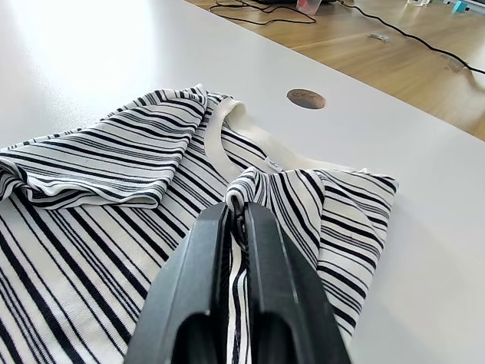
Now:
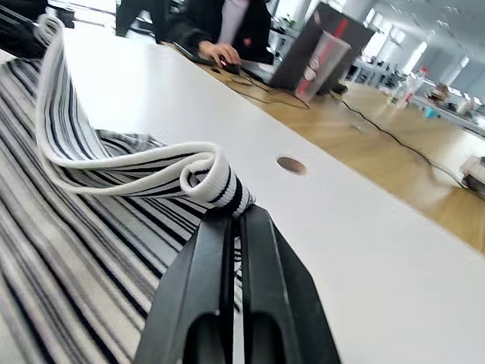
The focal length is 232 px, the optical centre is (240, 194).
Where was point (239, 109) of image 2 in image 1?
[232, 39]
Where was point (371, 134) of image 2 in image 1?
[396, 41]
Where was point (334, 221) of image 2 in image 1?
[368, 158]
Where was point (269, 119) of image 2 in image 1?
[271, 45]
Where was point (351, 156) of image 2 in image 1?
[375, 73]
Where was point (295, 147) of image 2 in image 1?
[307, 75]
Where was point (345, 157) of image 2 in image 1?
[369, 75]
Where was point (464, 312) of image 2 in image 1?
out of view
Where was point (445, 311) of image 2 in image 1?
out of view
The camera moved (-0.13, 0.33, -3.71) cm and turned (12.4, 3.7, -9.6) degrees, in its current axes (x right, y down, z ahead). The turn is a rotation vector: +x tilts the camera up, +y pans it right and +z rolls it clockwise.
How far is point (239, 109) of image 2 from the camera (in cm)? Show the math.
Match in image 1: (232, 39)
Lens distortion: small
With the camera's turn undone = (232, 39) rotated by (-12.4, -3.7, 9.6) degrees = (238, 103)
Shift in y = 103 - 109 = -6 px, too small to triangulate
Estimated depth ≈ 47.0 cm
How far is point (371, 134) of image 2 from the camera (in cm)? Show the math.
Match in image 1: (396, 41)
Lens distortion: small
With the camera's turn undone = (396, 41) rotated by (-12.4, -3.7, 9.6) degrees = (378, 131)
Shift in x = 378 - 371 = 7 px, too small to triangulate
Estimated depth ≈ 64.6 cm
